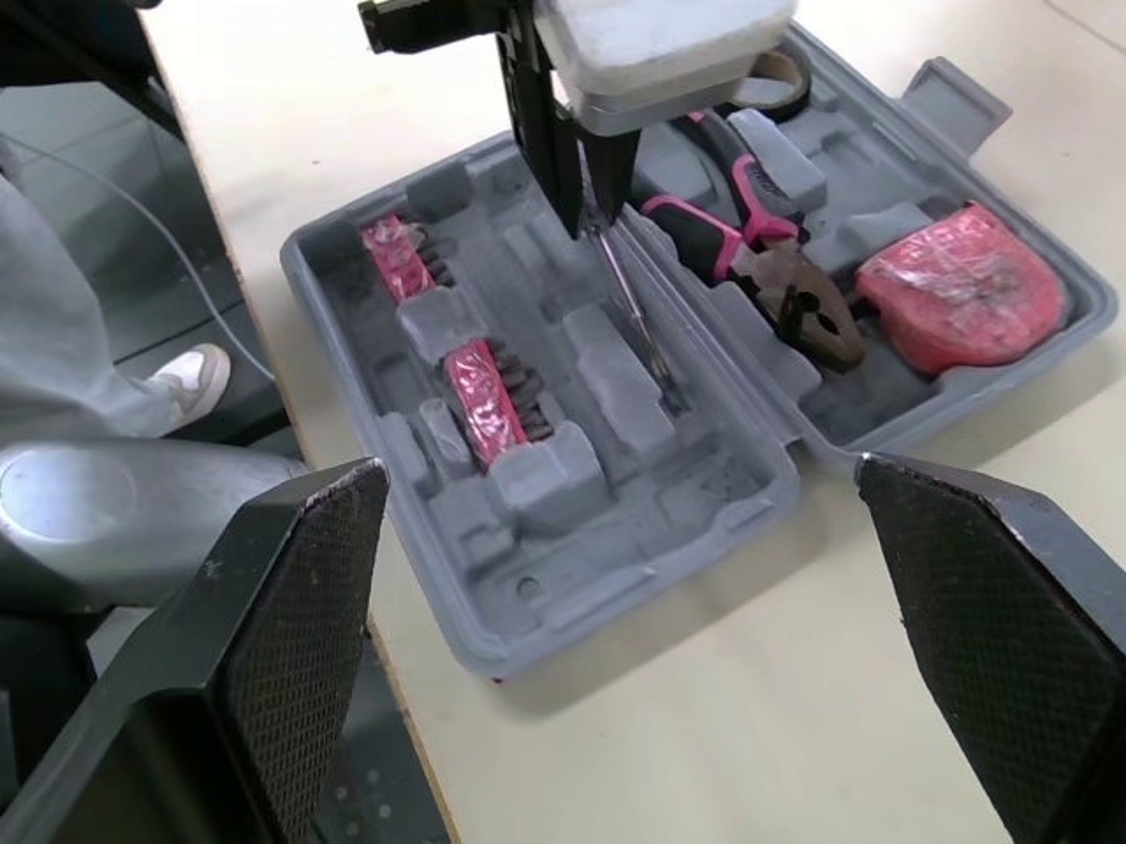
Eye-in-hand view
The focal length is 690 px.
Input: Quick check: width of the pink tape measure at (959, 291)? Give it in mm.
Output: 60
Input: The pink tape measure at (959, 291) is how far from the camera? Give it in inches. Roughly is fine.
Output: 9
